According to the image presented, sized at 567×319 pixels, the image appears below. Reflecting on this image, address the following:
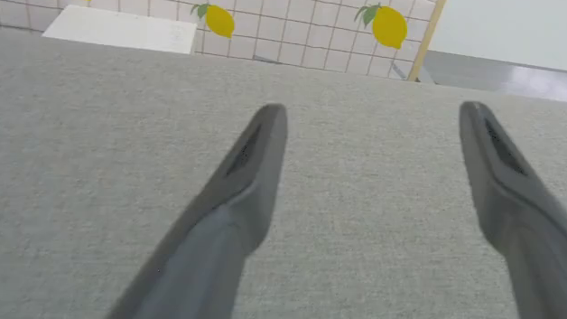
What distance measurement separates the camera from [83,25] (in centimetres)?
74.7

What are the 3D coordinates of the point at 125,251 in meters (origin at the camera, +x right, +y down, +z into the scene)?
(-0.065, 0.037, 0.205)

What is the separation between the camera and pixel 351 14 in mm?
826

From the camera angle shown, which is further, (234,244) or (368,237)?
(368,237)

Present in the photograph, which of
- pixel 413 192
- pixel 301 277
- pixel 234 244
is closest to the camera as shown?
pixel 234 244

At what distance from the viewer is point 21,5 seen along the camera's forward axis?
792mm

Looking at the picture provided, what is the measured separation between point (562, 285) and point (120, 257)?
179 millimetres

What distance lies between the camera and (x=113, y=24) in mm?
773

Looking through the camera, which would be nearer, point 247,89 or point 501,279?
point 501,279

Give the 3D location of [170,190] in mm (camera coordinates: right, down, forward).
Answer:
(-55, 14, 233)

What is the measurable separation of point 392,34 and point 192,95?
65.7 cm

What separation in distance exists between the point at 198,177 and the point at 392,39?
72.5 centimetres

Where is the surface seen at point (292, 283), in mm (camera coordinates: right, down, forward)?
(5, 53, 204)

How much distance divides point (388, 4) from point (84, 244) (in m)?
0.75

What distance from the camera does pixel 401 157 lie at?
0.28 meters

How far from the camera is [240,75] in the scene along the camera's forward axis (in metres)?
0.34

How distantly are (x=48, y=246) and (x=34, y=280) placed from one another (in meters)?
0.02

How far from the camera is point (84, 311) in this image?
18.4cm

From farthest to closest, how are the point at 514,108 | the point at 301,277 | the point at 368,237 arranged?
the point at 514,108, the point at 368,237, the point at 301,277

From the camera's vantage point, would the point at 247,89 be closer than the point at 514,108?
Yes

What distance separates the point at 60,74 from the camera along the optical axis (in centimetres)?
29.8

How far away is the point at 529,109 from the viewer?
0.38 metres

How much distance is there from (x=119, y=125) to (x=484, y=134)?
223mm
